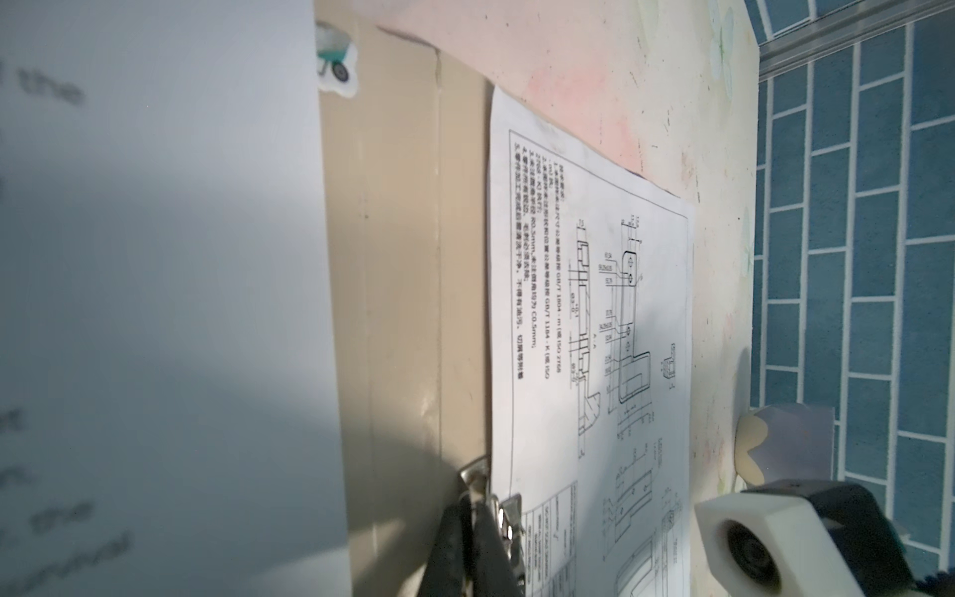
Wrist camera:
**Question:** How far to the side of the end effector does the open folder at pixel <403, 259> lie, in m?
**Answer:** 0.015 m left.

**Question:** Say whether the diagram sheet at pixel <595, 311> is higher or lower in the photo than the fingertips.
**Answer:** Higher.

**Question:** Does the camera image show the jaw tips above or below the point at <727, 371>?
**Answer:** Below.

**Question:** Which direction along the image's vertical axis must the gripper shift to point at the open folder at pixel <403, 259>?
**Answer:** Up.

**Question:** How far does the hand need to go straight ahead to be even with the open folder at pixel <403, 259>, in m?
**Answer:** 0.021 m.

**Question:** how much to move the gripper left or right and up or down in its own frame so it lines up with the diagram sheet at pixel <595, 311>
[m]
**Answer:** 0.061 m right, 0.024 m up.

